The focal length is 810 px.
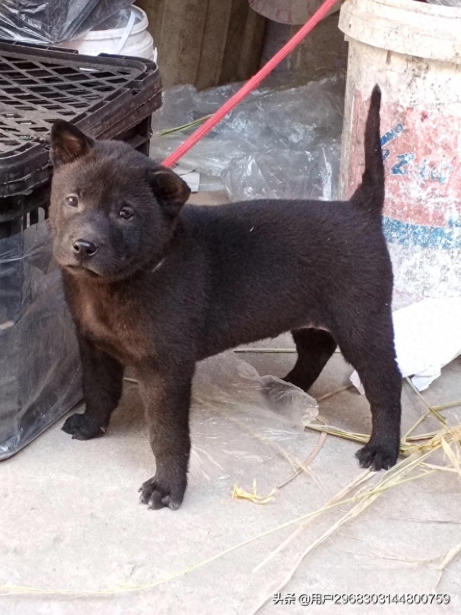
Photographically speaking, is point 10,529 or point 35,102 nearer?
point 10,529

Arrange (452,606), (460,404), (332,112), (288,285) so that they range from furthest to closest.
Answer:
1. (332,112)
2. (460,404)
3. (288,285)
4. (452,606)

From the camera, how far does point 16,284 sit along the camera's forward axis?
258 centimetres

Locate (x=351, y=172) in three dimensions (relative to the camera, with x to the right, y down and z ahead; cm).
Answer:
(56, -63, 379)

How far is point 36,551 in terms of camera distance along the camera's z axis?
7.55 feet

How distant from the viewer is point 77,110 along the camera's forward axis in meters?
2.79

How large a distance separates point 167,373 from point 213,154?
2.71m

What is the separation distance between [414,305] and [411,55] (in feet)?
3.43

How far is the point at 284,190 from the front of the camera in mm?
4555

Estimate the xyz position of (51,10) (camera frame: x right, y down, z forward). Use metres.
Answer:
(-0.88, -1.46, 3.99)

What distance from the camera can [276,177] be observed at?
4.59 metres

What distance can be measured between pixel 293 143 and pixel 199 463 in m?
2.69

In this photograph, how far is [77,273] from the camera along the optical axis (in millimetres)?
2256

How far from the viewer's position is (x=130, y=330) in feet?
7.82

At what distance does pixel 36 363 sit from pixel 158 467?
58 cm

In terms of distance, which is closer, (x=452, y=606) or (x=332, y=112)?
(x=452, y=606)

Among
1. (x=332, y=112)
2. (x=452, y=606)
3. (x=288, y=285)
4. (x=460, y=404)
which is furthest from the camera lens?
(x=332, y=112)

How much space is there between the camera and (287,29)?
567 centimetres

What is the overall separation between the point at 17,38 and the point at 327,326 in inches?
89.9

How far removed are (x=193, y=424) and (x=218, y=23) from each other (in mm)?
3529

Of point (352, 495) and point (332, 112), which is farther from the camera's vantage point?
point (332, 112)

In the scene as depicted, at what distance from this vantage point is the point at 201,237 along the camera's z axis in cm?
251

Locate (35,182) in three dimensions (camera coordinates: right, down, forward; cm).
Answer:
(-59, -38, 245)
